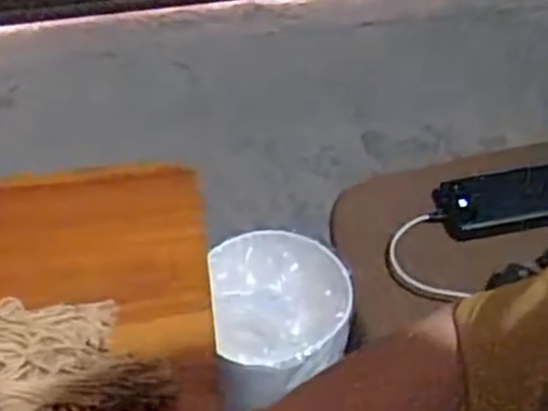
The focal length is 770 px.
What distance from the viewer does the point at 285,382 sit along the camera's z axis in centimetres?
79.3

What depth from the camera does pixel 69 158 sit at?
1.71 metres

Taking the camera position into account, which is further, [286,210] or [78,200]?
[286,210]

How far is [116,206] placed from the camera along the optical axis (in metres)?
0.52

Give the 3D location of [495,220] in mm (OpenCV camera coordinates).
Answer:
(251, 16, 873)

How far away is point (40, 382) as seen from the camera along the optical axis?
1.259 feet

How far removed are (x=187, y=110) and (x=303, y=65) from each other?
28.6 centimetres

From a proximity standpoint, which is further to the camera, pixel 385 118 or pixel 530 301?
pixel 385 118

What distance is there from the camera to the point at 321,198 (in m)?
1.49

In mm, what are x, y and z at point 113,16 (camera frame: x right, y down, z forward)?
(-365, -430, 1754)

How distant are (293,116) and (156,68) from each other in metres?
0.32

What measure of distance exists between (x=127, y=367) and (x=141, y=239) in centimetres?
11.5

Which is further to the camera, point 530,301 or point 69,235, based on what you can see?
point 69,235

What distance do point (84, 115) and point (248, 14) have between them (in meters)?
0.46

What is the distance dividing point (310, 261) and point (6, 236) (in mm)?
396

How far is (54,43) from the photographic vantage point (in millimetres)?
1720

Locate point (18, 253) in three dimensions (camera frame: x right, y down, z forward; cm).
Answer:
(-16.6, 3.1, 50.2)

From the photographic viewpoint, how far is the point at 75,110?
1.62m

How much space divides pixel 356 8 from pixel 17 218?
145.1cm

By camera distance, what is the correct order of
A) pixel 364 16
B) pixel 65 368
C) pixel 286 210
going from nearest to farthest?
pixel 65 368 → pixel 286 210 → pixel 364 16

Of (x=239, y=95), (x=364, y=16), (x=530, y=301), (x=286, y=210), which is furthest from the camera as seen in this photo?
(x=364, y=16)

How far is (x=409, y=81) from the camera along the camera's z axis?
1.67 metres

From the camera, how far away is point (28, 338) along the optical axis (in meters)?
0.39
